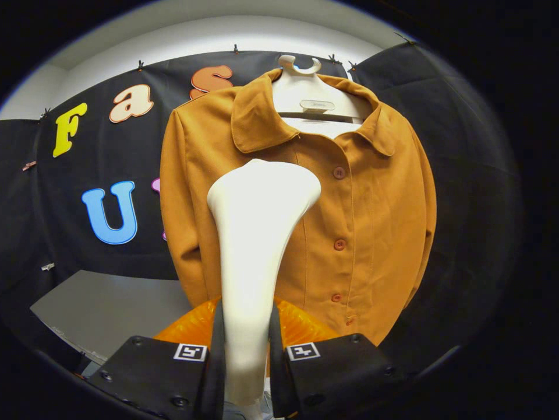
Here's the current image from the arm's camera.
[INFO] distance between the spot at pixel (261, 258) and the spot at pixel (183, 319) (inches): 3
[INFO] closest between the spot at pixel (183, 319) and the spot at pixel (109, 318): spot at pixel (183, 319)
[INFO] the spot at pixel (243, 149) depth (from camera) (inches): 8
